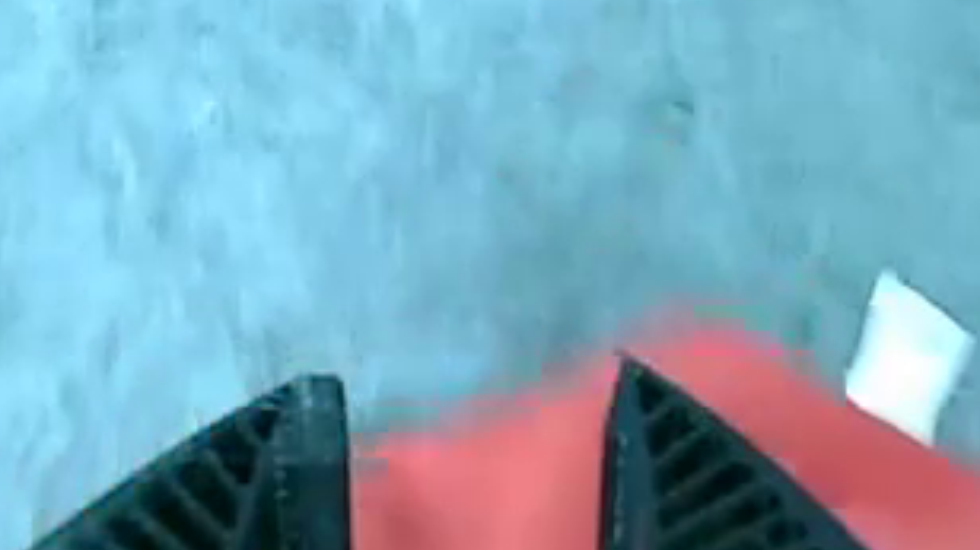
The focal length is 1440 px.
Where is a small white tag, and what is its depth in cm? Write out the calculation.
Location: (905, 351)
Edge pixels: (878, 419), (931, 300)
Apparent size = √((931 - 878)² + (419 - 300)²) = 130 px
Real size ≈ 1.5 cm
Distance = focal length · real size / apparent size = 1440 · 1.5 / 130 = 16.6 cm
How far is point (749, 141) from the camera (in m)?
0.169
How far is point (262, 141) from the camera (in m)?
0.162
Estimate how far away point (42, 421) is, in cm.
15.9
